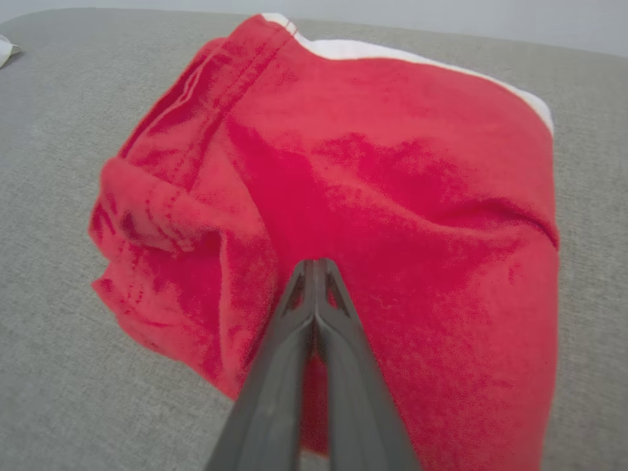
Input: Looking from the camera, how much further away is pixel [600, 50] than pixel [625, 187]? Use centimeters.
Output: 8.9
Input: Tell me how far into the scene pixel [124, 33] sits, measured from the camera. Use centimeters.
Output: 29.8
Input: Find the distance between pixel [340, 109] and the camera. Use centimeters.
Output: 13.5
Input: What is the distance between the camera and pixel [118, 428]? Use centimeters.
Output: 11.8
Input: Pick the nearer of pixel [330, 27] and pixel [444, 99].
Output: pixel [444, 99]
